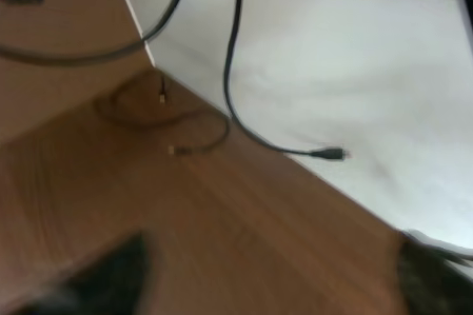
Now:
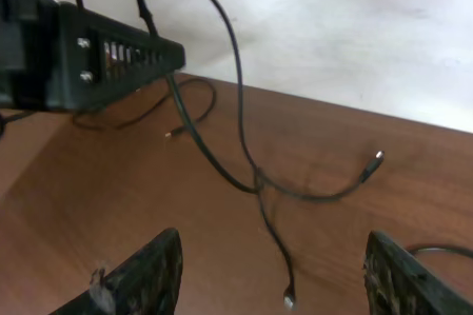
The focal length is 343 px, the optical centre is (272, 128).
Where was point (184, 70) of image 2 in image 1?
[210, 100]
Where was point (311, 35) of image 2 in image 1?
[329, 120]
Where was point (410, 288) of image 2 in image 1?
on the gripper
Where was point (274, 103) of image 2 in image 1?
[275, 162]
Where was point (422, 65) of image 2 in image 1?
[413, 184]
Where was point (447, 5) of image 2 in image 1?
[446, 145]
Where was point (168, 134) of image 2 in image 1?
[171, 151]
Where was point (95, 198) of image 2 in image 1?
[82, 180]
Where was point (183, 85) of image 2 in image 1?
[203, 114]
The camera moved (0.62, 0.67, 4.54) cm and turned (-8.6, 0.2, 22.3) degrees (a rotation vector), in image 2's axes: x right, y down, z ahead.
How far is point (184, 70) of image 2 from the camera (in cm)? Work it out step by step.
Same point in image 1: (210, 100)
Lens distortion: small
Without the rotation = (210, 100) rotated by (8.6, -0.2, -22.3) degrees = (192, 75)
Shift in x = 192 − 184 = 8 px, too small to triangulate
Depth ≈ 76.6 cm
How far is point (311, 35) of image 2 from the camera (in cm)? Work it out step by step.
Same point in image 1: (329, 120)
Lens distortion: small
Without the rotation = (329, 120) rotated by (8.6, -0.2, -22.3) degrees = (311, 48)
Shift in y = 48 − 35 = 13 px
Pixels from centre = 48 − 128 = -80 px
Depth = (focal length × move down − pixels from centre × move ahead) / shift = (343 × 0.67 − (-80) × 4.54) / 13 = (229.81 − (-363.2)) / 13 = 593.01 / 13 = 45.6 cm
